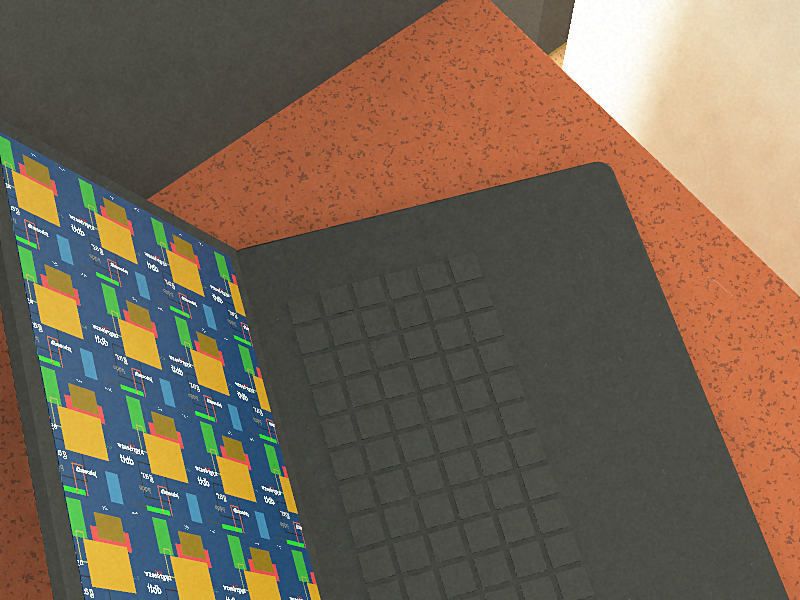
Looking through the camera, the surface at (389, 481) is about 74.6 cm away.
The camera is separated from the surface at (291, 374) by 77.4 cm.
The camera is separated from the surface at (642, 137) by 112.1 cm.
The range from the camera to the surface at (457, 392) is 76.9 cm.
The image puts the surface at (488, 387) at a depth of 77.1 cm.
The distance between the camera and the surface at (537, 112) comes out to 86.4 cm.
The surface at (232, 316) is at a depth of 76.4 cm.
